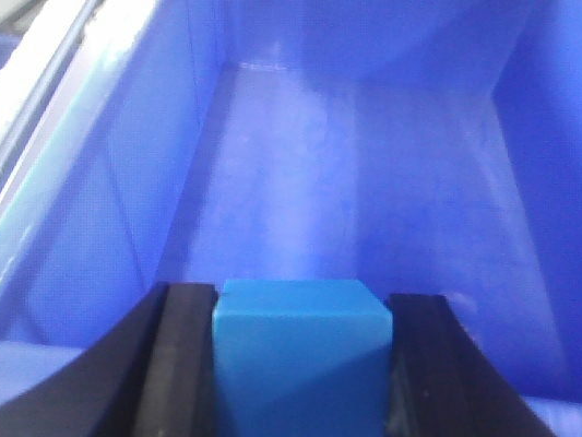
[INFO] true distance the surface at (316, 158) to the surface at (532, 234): 7.9 in.
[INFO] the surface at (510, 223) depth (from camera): 18.8 in.
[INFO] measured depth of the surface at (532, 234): 18.4 in.
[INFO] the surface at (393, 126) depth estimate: 21.8 in.
